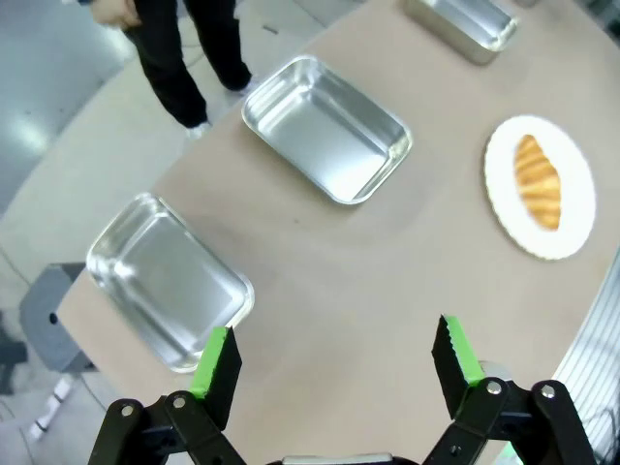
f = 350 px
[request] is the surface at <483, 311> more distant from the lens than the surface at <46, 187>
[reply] no
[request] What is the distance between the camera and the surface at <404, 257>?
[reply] The surface at <404, 257> sits about 1.4 feet away.
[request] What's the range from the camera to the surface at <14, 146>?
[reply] About 4.5 feet from the camera.
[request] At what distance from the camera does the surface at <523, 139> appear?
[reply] 1.4 feet or so.
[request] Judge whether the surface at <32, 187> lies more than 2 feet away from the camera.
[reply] yes
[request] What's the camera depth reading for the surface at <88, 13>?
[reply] Roughly 5.0 feet.
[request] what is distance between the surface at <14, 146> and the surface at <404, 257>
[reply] Estimated: 6.7 feet.
